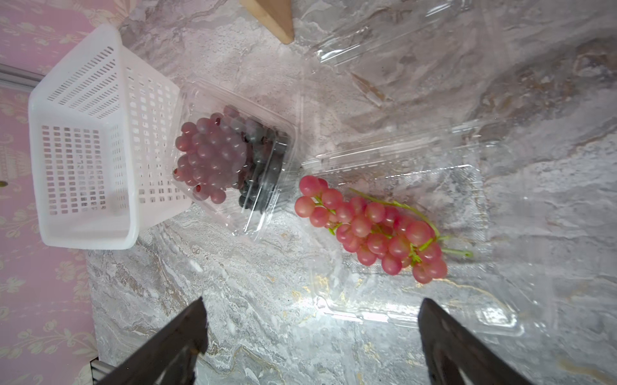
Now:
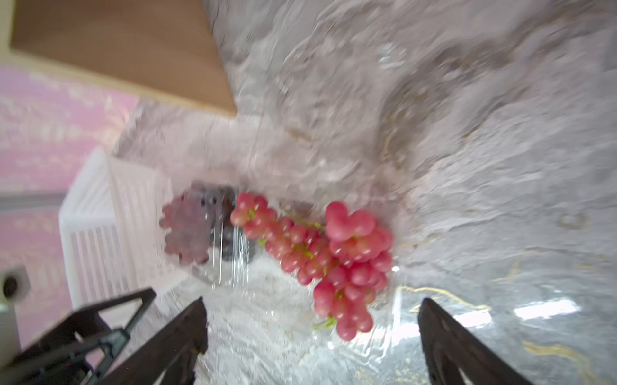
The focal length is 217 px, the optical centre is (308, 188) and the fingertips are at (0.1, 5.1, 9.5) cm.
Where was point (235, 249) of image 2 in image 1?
[262, 199]
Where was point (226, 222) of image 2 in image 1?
[263, 169]
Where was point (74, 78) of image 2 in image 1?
out of view
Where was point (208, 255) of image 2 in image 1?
[226, 195]
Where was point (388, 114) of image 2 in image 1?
[493, 95]
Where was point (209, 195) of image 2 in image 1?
[249, 130]
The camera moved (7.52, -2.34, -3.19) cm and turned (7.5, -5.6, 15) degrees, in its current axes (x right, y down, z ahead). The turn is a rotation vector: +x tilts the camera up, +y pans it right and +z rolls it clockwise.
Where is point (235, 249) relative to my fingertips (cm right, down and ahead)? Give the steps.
Match in image 1: (262, 199)
Lens distortion: small
With the camera's turn undone = (262, 199) rotated by (-7.5, 5.6, -15) degrees = (291, 236)
Parallax in x = 291 - 235 = 56 px
Pixels from centre = 291 - 308 = -17 px
Depth = (focal length × move right - pixels from centre × move ahead) / parallax = (217 × 7.52 - (-17) × (-3.19)) / 56 = (1631.84 - 54.23) / 56 = 1577.61 / 56 = 28.2 cm
Right of the camera ≈ -9.4 cm
Down from the camera ≈ 7.4 cm
From the fingertips = (right, down, depth) - fingertips = (-9.4, 7.4, 28.2) - (0.1, 5.1, 9.5) = (-9.5, 2.3, 18.7) cm
Between the fingers? no
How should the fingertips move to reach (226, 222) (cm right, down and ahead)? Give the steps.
Match in image 1: (263, 169)
Lens distortion: small
With the camera's turn undone = (263, 169) rotated by (-7.5, 5.6, -15) degrees = (285, 207)
Parallax in x = 285 - 226 = 59 px
Pixels from centre = 285 - 308 = -23 px
Depth = (focal length × move right - pixels from centre × move ahead) / parallax = (217 × 7.52 - (-23) × (-3.19)) / 59 = (1631.84 - 73.37) / 59 = 1558.47 / 59 = 26.4 cm
Right of the camera ≈ -10.0 cm
Down from the camera ≈ 3.9 cm
From the fingertips = (right, down, depth) - fingertips = (-10.0, 3.9, 26.4) - (0.1, 5.1, 9.5) = (-10.1, -1.2, 16.9) cm
Between the fingers? no
